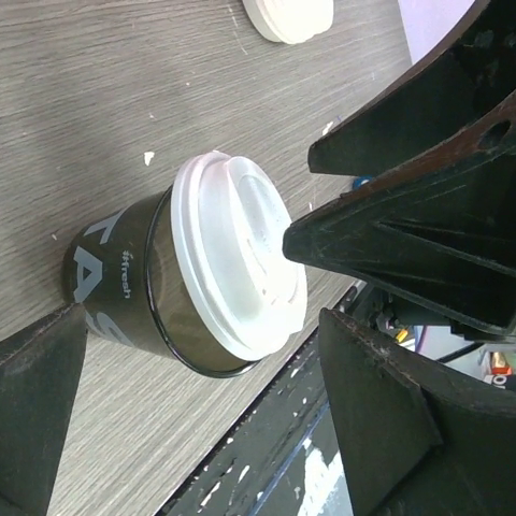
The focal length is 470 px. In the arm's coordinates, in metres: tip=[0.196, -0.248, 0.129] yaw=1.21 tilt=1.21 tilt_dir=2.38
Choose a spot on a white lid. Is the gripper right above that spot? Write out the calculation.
White lid: pixel (244, 282)
Spot straight below the gripper: (149, 319)
Gap right in the image ≈ 0.021 m
Gap up in the image ≈ 0.012 m
Image right, in the arm's axes = (cos(yaw), sin(yaw)) = (cos(1.21), sin(1.21)) = (0.353, 0.936)
Image up, in the arm's axes = (-sin(yaw), cos(yaw)) = (-0.936, 0.353)
Move = gap right × image right + gap up × image up = 0.021 × (0.353, 0.936) + 0.012 × (-0.936, 0.353) = (-0.004, 0.024) m
Target = tip + move = (0.196, -0.248) + (-0.004, 0.024) = (0.192, -0.224) m
Length of the move = √((-0.004)² + 0.024²) = 0.024 m
Lined up (within 0.02 m)? 0.024 ≥ 0.02, so no
